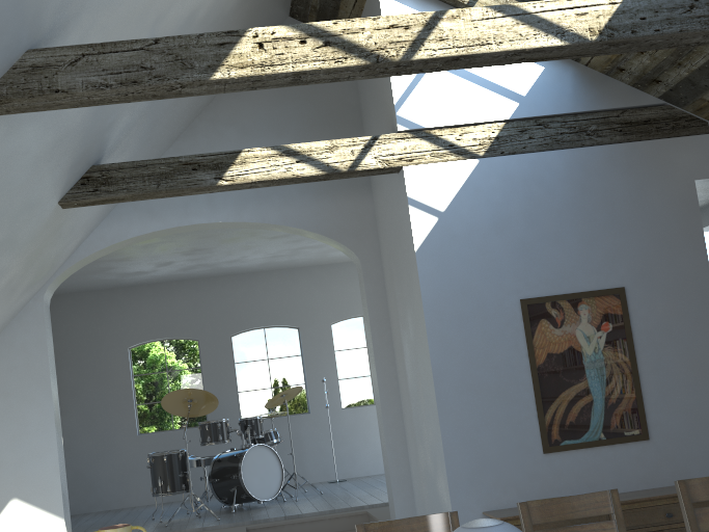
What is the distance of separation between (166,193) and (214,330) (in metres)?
6.37

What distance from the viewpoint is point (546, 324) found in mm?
6348

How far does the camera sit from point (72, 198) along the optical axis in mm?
6073

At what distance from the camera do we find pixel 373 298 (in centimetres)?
752

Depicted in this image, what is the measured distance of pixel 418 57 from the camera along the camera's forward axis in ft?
14.5

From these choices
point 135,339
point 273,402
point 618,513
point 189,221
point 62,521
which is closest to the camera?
point 618,513

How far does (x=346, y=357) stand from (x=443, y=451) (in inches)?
261

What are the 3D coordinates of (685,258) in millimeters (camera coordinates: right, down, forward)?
(2283, -48, 6559)

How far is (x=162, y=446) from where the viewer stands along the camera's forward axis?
39.6 feet

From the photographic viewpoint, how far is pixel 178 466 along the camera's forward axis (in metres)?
9.84

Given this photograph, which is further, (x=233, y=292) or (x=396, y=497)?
(x=233, y=292)

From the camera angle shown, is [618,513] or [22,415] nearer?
[618,513]

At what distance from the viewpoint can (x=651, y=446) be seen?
20.7 feet

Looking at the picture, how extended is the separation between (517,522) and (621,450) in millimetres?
987

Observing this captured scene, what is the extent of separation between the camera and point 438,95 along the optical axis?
6.51m

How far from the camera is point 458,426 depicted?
616 centimetres

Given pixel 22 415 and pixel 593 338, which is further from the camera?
pixel 22 415

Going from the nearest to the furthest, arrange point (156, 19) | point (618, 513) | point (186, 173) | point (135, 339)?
point (618, 513), point (156, 19), point (186, 173), point (135, 339)

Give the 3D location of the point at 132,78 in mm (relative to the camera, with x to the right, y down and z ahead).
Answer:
(-1025, -864, 4234)

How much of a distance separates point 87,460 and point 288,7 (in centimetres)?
704

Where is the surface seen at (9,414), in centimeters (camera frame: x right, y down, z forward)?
(-269, 115, 698)

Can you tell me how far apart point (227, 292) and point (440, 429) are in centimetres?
683

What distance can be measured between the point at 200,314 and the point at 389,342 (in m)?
5.49
